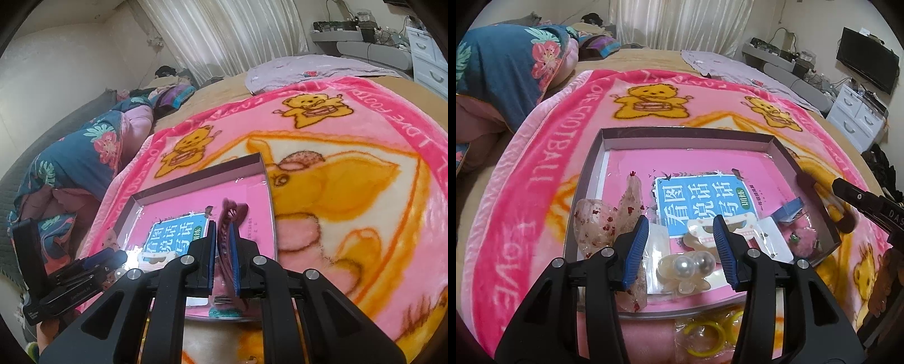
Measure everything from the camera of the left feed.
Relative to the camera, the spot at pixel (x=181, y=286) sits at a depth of 2 inches.
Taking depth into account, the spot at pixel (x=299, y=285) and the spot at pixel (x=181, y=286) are 2 inches apart.
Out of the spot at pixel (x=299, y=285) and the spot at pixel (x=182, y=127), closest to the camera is the spot at pixel (x=299, y=285).
